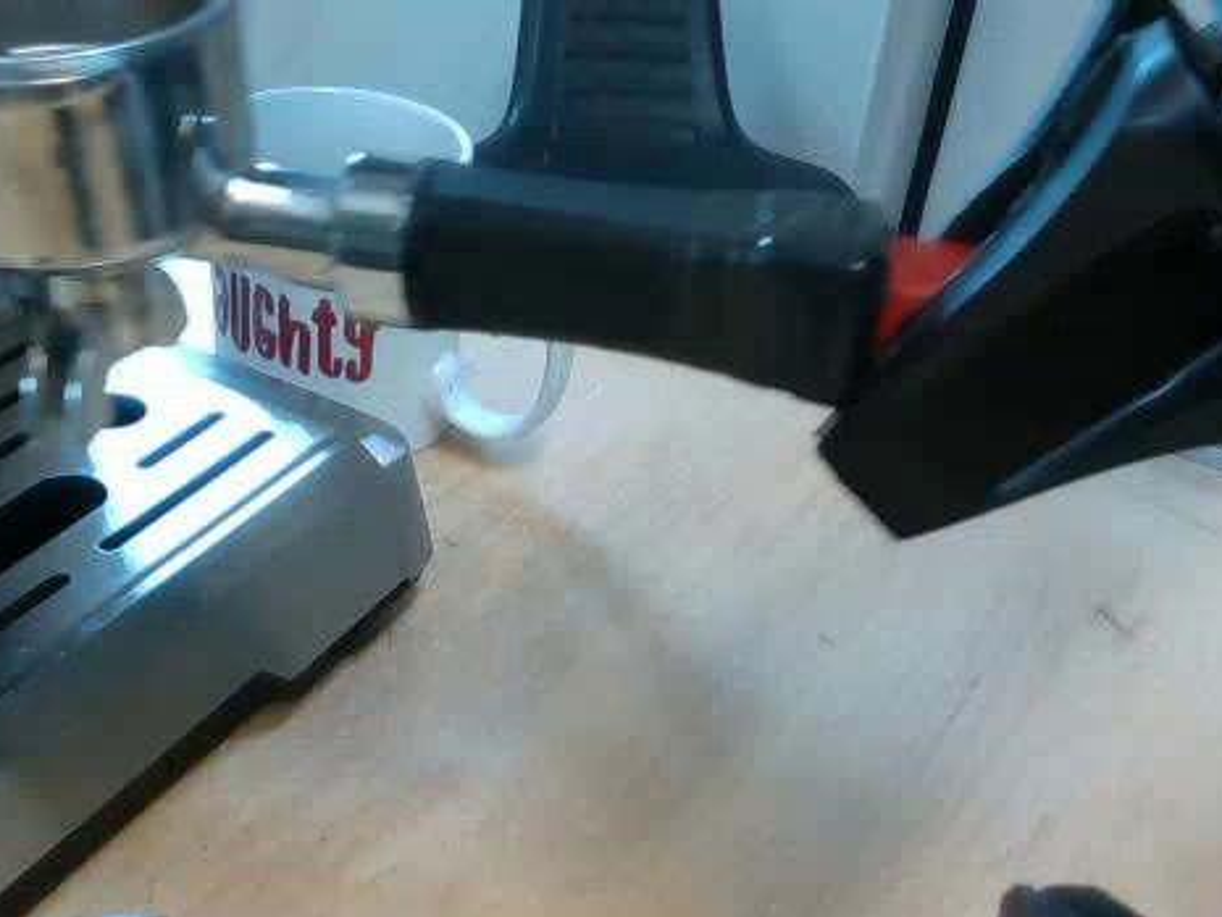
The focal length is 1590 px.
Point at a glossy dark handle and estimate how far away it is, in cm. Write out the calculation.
Location: (752, 287)
Edge pixels: (413, 216), (880, 307)
Size in pixels = √((880 − 413)² + (307 − 216)²) = 476 px
Actual size ≈ 7.3 cm
Distance from the camera = focal length × actual size ÷ size in pixels = 1590 × 7.3 ÷ 476 = 24.4 cm
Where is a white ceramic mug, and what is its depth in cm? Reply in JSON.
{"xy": [287, 329], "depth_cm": 49.0}
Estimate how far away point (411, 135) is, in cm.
51.4
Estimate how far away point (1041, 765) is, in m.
0.436
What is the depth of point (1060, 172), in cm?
20.1
